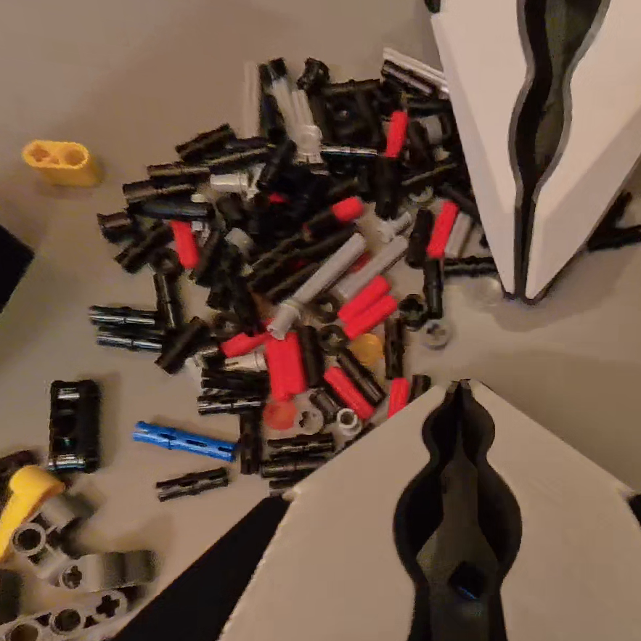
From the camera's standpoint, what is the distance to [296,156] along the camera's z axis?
0.178m

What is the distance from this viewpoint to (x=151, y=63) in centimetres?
20.1

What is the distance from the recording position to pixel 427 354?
15.8 cm

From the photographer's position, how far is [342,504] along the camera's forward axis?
3.62 inches

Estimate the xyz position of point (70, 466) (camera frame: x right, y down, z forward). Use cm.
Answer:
(-5.7, 3.7, 15.2)

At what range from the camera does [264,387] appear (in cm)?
15.6

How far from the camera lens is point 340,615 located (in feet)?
0.232

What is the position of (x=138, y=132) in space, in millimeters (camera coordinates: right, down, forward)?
(-45, -47, 193)

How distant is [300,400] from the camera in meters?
0.157

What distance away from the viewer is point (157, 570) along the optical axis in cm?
14.6

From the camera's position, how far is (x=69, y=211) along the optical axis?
7.31 inches
